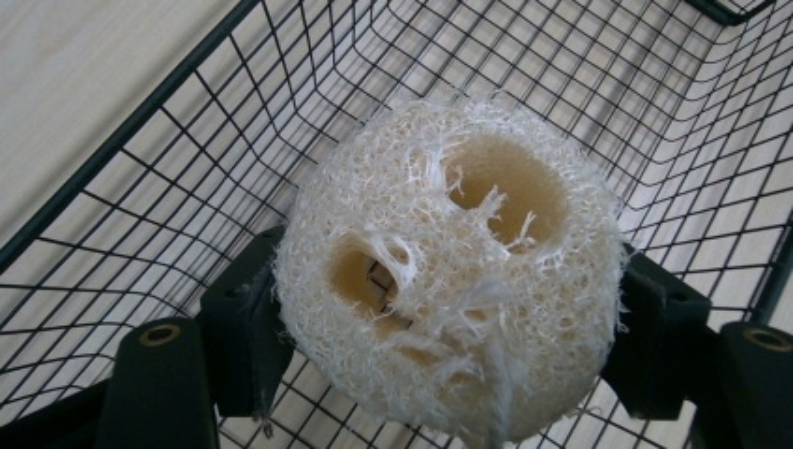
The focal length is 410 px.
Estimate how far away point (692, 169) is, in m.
0.19
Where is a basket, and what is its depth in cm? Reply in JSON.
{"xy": [663, 85], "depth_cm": 19.9}
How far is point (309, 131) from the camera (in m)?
0.17
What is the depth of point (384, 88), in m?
0.18
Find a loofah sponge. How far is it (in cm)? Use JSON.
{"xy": [449, 262], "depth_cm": 6.7}
